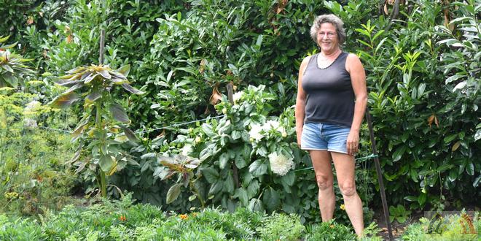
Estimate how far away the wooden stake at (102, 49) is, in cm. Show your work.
Edges: (103, 29), (100, 64)
Physical span ~ 34.6 cm
Span in pixels = sqrt((103 - 100)**2 + (64 - 29)**2) = 35 px
Focal length ~ 690 px
Distance from the camera = focal length * physical span / span in pixels = 690 * 34.6 / 35 = 682.1 cm
